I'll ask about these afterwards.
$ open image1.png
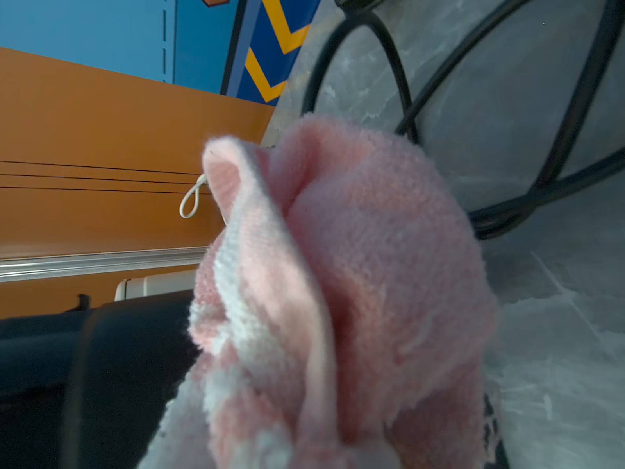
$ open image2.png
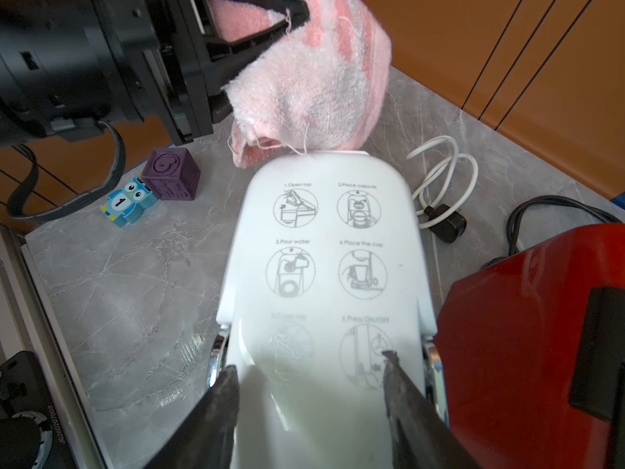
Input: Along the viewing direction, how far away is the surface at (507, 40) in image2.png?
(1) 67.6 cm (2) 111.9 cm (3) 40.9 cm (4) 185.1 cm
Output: (3)
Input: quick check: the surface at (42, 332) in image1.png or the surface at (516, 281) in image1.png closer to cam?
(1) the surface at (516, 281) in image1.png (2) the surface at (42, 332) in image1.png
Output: (2)
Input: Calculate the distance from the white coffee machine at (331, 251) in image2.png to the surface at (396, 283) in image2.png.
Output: 3.3 cm
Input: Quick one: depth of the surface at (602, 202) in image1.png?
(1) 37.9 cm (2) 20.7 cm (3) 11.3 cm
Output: (3)
